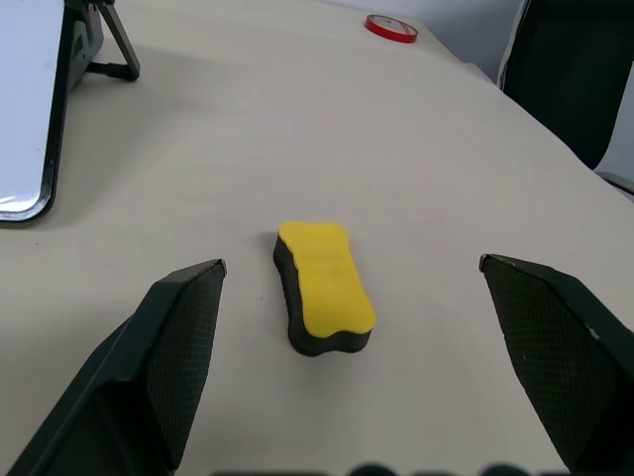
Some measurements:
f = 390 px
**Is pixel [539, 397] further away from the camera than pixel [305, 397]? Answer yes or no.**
no

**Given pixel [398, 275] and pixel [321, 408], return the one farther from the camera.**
pixel [398, 275]

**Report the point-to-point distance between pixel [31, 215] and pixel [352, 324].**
14.9 cm

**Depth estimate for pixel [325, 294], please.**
16.6 cm

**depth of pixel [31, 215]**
17.2 cm

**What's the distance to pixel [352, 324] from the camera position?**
15.7 cm

